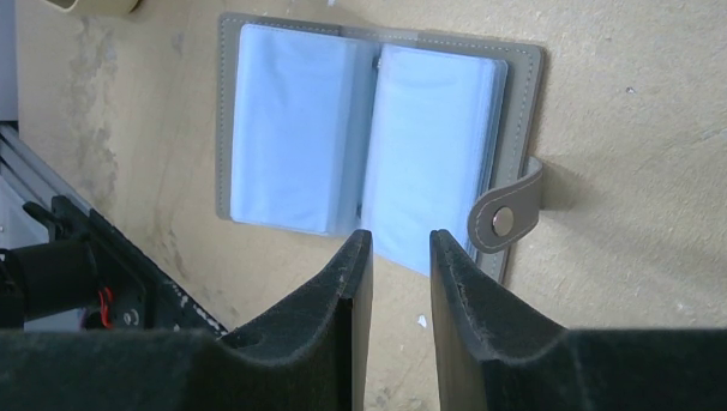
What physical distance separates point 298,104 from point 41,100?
17.55 inches

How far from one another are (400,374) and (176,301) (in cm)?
21.8

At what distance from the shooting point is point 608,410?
31mm

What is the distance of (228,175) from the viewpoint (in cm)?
26.5

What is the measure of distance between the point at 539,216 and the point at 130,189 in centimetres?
36.1

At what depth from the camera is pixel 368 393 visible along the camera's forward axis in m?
0.28

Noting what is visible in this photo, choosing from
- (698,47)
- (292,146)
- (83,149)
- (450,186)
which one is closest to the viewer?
(698,47)

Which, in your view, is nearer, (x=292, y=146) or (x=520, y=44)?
(x=520, y=44)

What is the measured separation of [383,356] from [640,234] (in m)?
0.15

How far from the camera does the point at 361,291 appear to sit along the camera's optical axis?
0.371 ft

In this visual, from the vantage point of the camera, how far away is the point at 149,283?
43.2cm

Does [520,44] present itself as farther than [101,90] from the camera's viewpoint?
No

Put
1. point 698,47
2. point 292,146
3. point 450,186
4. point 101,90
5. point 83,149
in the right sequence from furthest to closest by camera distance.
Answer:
point 83,149 > point 101,90 > point 292,146 > point 450,186 > point 698,47

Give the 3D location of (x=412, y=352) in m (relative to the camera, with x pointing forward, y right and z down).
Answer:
(0.258, 0.024, 0.072)

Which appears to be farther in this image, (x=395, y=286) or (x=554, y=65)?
(x=395, y=286)

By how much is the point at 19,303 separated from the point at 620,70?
0.44 m

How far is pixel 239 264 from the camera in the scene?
0.35 m

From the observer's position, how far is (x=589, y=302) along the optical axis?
191 mm

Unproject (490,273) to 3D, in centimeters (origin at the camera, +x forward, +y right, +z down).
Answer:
(21.4, 5.3, 2.8)

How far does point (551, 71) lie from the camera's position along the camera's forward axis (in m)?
0.19

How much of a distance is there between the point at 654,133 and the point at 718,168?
0.02 metres

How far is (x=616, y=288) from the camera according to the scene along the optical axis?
0.18 m

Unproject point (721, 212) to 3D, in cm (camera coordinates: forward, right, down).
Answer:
(15.6, 11.4, 0.2)
